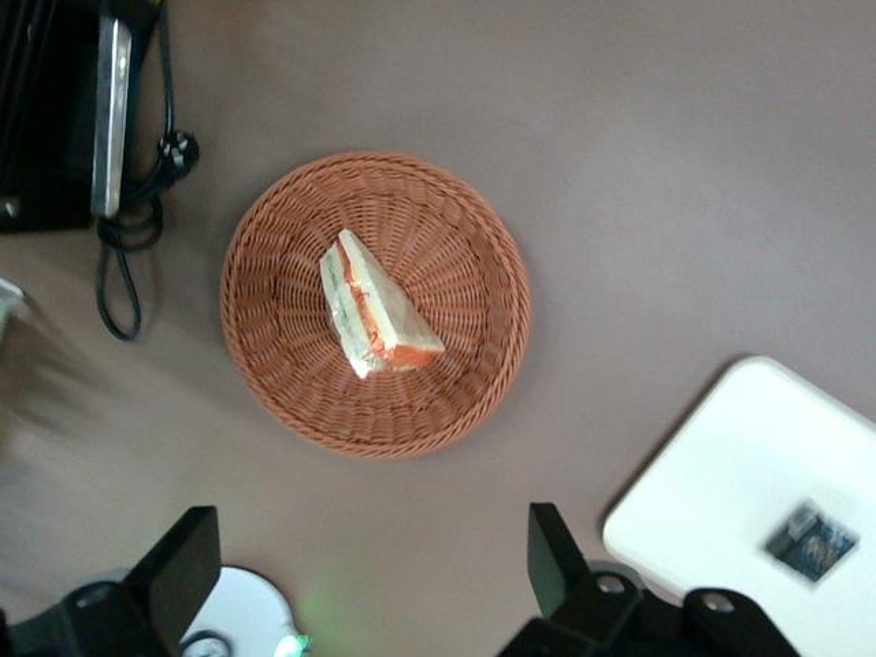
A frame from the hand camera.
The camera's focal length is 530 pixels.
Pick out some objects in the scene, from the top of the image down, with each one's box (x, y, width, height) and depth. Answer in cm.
- black electrical device: [0, 0, 200, 341], 43.8 cm
- brown wicker basket: [222, 152, 308, 307], 52.1 cm
- sandwich: [320, 230, 125, 148], 44.0 cm

